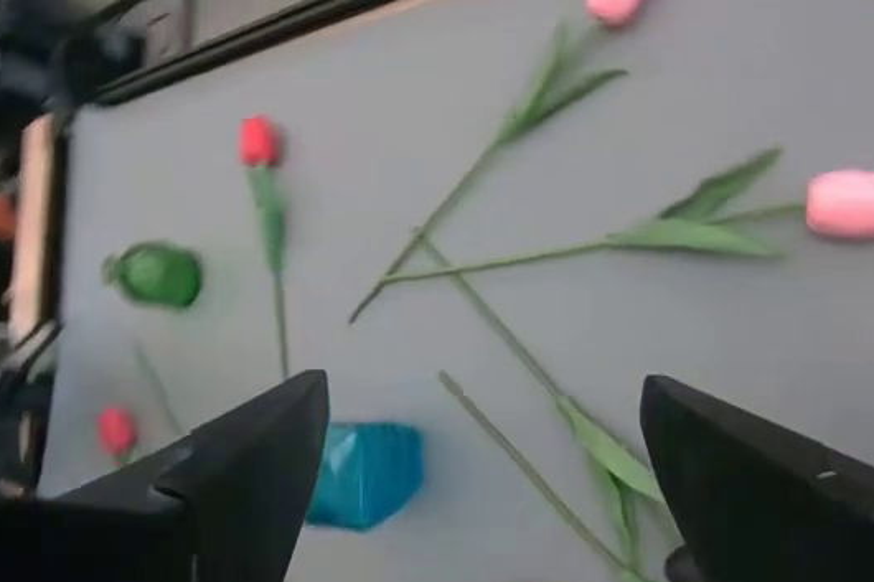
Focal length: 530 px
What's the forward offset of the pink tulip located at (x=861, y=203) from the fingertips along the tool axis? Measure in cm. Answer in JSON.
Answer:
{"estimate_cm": 18.0}
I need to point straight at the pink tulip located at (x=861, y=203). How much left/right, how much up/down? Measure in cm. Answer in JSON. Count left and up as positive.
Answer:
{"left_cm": -21.0, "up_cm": 0.6}
